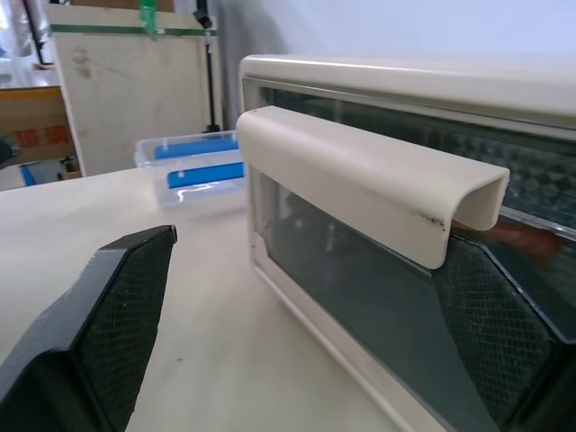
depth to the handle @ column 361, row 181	10.7 centimetres
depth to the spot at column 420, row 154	10.6 centimetres
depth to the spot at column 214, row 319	31.1 centimetres
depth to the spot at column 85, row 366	5.7 centimetres
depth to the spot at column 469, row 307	7.6 centimetres
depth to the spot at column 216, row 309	32.3 centimetres
